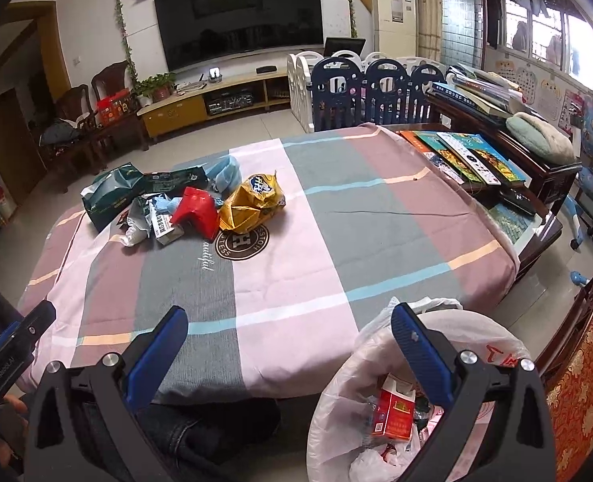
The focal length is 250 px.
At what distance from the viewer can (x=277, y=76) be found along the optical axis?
1888mm

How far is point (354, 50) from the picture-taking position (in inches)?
79.73

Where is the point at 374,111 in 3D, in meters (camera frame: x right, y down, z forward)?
(0.555, -0.918, 1.506)

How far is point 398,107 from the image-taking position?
1.515 metres

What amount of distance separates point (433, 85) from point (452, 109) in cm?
11.9

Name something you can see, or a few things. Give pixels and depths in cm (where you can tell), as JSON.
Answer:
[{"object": "white plastic bin liner", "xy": [490, 337], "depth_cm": 20.2}, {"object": "red carton", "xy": [394, 413]}]

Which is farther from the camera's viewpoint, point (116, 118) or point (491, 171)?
point (116, 118)

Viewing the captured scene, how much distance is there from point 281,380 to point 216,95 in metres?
2.356

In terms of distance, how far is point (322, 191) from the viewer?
41.7 centimetres

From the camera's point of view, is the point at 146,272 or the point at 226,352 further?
the point at 146,272

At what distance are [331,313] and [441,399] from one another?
211mm

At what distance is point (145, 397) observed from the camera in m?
0.061

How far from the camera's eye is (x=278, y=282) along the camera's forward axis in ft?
0.983

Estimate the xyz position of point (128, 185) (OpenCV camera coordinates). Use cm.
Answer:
(-36.0, -11.7, 42.6)

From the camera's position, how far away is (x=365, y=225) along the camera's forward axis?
0.355 meters

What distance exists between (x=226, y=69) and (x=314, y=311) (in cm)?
267.3

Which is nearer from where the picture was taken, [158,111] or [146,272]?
[146,272]

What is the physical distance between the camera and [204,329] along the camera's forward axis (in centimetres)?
26.0
